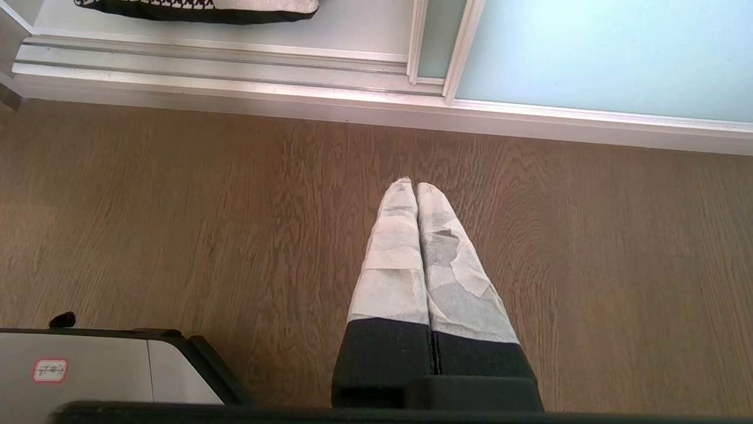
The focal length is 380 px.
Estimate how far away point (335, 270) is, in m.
0.67
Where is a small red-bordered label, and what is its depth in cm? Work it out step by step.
Position in the image: (49, 370)
Opposite edges: (33, 370), (67, 370)
Apparent span = 67 - 33 = 34 px
Actual span ≈ 3.5 cm
Distance from the camera = focal length × actual span / apparent span = 380 × 3.5 / 34 = 39.1 cm
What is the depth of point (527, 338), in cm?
64.4
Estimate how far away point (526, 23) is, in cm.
50.0
